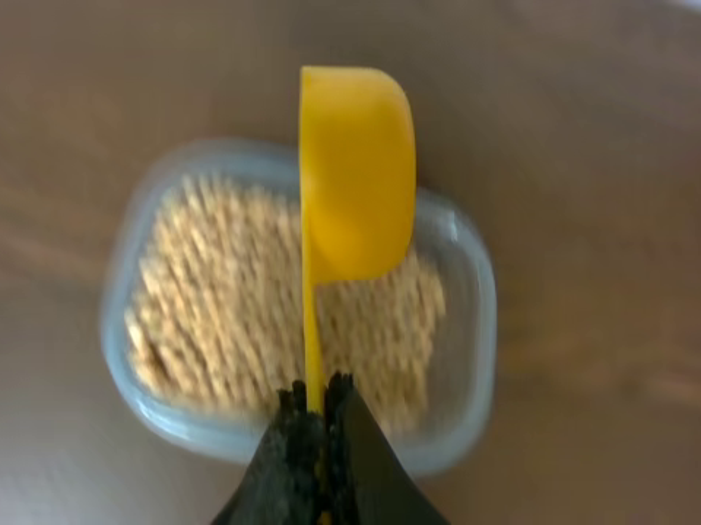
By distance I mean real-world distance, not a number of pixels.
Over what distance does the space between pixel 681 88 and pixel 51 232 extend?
0.491 m

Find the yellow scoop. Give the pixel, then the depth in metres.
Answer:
(355, 168), 0.120 metres

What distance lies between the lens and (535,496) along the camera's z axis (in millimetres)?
286

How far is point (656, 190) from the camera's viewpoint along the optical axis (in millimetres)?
383

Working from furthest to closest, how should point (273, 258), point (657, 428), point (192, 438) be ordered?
point (657, 428)
point (273, 258)
point (192, 438)

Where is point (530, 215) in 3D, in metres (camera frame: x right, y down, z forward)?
(0.123, -0.033, 0.338)

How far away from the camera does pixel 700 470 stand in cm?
32.9

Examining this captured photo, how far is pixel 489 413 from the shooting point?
29.0 cm

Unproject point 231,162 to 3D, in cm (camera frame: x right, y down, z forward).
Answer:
(-5.1, -4.3, 19.8)

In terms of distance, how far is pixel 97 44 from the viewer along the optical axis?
26.7cm

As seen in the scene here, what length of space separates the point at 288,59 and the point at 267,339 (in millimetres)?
194

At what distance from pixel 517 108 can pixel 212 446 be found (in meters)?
0.314

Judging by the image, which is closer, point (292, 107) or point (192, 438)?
point (192, 438)

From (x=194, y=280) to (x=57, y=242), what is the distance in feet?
0.316

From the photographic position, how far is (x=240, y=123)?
284 millimetres

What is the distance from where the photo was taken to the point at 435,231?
8.86 inches

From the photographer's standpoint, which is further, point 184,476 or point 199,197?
point 184,476

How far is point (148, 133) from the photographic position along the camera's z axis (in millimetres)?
265
